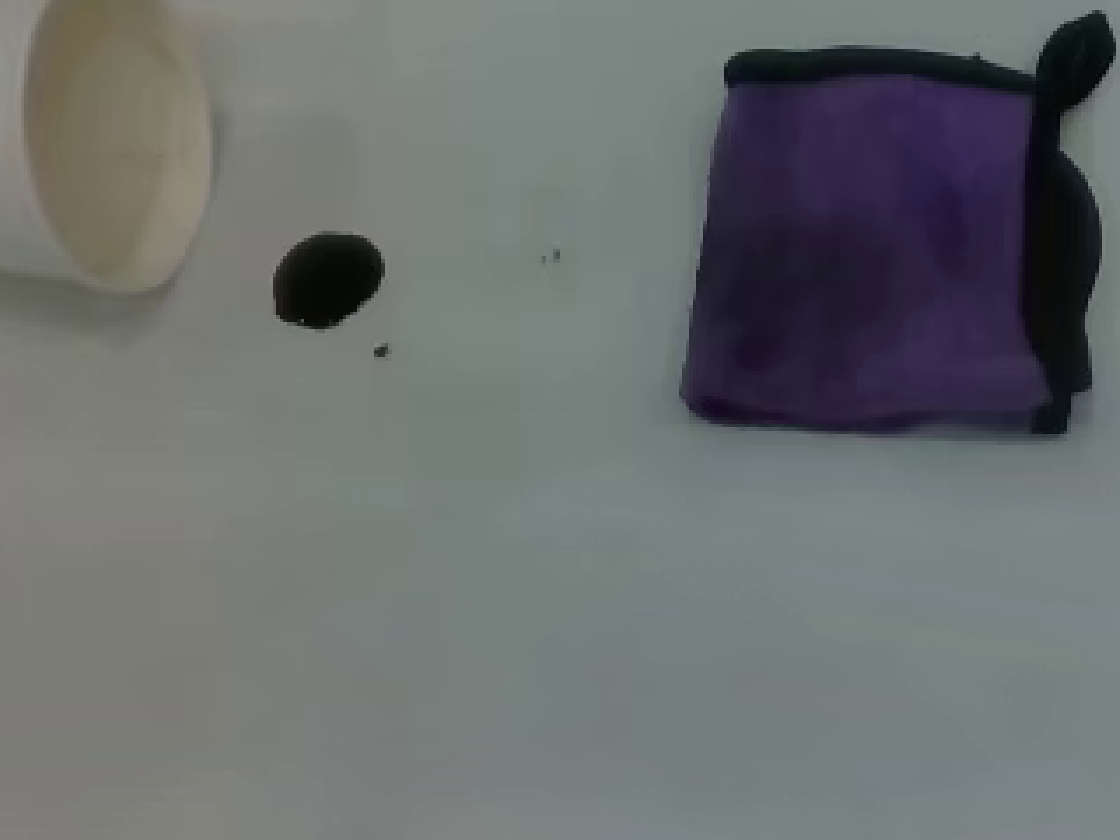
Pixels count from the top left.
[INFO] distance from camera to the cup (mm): 560
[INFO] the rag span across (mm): 111
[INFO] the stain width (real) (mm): 31
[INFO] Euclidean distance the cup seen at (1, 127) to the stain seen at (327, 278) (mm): 95
